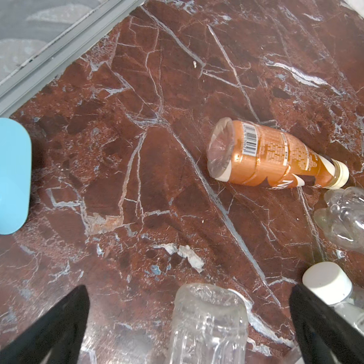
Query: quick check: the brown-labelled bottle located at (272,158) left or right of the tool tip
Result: right
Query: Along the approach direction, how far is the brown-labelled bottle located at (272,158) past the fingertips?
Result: about 11.1 cm
